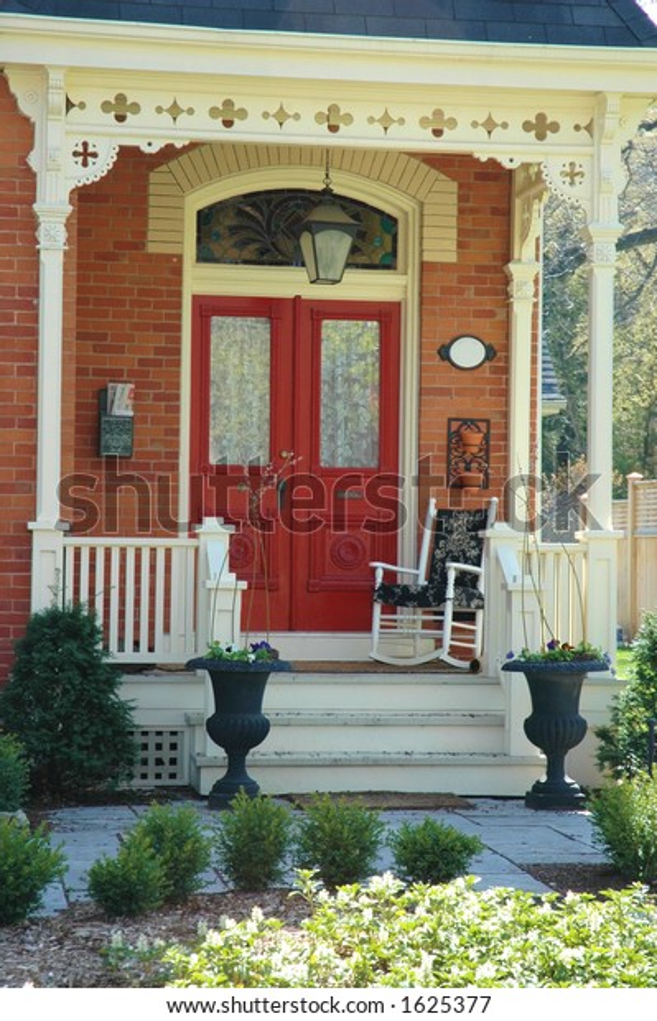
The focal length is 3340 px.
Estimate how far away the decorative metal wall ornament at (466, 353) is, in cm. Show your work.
Endpoints: (437, 353), (496, 353)
Physical size ≈ 39.4 cm
Apparent size = 496 - 437 = 59 px
Depth = focal length · physical size / apparent size = 3340 · 39.4 / 59 = 2230.4 cm
